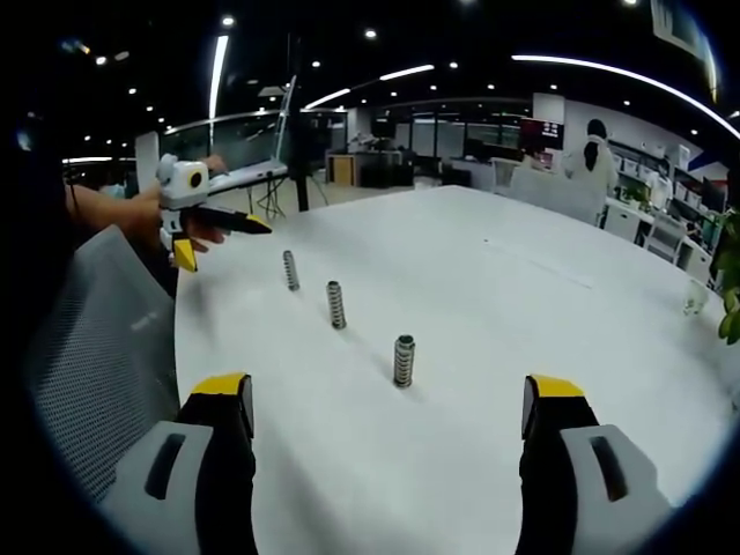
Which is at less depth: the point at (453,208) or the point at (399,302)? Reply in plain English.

Should be the point at (399,302).

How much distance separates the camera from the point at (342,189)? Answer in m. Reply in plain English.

The depth is 5.32 m.

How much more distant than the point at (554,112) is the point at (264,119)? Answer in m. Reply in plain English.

Around 1.73 m, I think.

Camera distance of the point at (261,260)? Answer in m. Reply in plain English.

It's 0.44 m away.

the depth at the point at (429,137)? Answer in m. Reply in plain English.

4.93 m, roughly.

